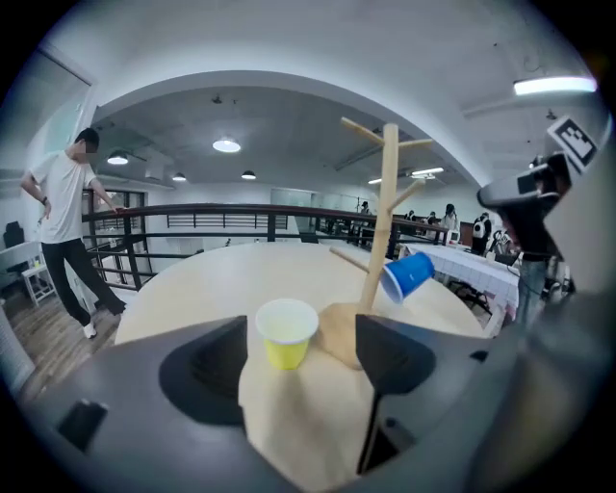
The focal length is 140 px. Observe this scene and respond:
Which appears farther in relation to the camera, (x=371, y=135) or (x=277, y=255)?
(x=277, y=255)

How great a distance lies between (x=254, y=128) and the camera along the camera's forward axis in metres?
3.069

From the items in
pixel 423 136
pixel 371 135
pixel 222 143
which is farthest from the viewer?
pixel 222 143

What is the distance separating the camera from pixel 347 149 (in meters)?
4.135

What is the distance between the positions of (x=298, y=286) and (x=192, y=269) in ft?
1.205

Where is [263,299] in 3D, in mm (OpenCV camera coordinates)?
(-99, 122, 311)

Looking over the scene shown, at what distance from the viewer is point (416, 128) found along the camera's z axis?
3.861ft

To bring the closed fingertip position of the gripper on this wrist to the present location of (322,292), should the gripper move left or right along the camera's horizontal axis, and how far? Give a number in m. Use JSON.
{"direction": "right", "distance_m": 0.034}

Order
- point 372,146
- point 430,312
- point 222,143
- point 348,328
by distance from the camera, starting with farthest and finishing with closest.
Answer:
point 372,146 > point 222,143 > point 430,312 > point 348,328

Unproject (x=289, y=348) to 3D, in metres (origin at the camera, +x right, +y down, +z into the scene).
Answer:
(-0.018, 0.106, 0.133)

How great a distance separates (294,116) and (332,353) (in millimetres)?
4035

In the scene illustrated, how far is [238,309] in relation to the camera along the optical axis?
0.266m

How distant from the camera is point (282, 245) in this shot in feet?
2.787

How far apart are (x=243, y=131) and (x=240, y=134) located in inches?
7.33

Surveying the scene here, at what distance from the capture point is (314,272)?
1.592 feet

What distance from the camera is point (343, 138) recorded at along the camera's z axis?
3.512m

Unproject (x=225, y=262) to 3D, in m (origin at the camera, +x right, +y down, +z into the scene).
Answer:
(-0.305, 0.060, 0.503)

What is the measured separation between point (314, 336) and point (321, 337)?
1.4cm

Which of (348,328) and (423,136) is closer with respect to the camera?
(348,328)

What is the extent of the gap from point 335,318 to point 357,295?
146 mm

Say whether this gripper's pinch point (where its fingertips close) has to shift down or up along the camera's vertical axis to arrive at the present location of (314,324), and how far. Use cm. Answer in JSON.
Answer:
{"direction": "down", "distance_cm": 3.6}

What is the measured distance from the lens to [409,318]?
0.263 metres

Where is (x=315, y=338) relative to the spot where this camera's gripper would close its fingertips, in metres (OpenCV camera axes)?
(0.005, 0.097, 0.103)

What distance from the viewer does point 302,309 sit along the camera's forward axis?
0.177 meters

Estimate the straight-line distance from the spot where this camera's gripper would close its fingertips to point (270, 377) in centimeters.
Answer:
12.6

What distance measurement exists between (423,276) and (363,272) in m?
0.332

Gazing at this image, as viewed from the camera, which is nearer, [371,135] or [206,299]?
[371,135]
